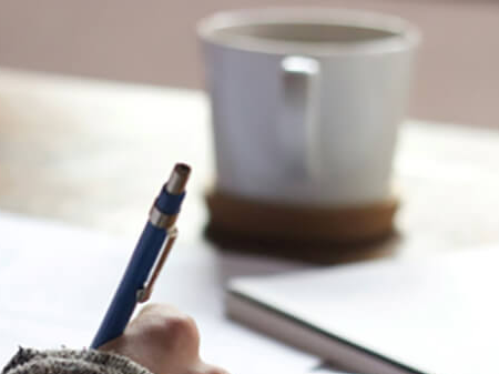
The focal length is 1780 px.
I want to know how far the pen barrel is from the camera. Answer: Approx. 59 centimetres.
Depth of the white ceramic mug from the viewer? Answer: Approx. 84 centimetres.
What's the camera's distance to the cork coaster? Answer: Approx. 88 centimetres.
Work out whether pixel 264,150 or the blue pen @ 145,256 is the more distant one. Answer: Pixel 264,150.
